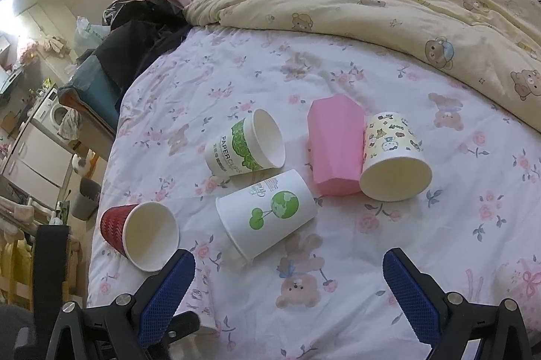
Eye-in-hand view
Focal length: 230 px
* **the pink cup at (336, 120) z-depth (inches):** 8.9
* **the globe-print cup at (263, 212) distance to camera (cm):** 19.5
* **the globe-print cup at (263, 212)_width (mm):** 56
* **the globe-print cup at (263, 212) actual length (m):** 0.082
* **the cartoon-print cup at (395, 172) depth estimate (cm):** 18.8
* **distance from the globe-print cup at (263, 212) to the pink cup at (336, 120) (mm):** 119
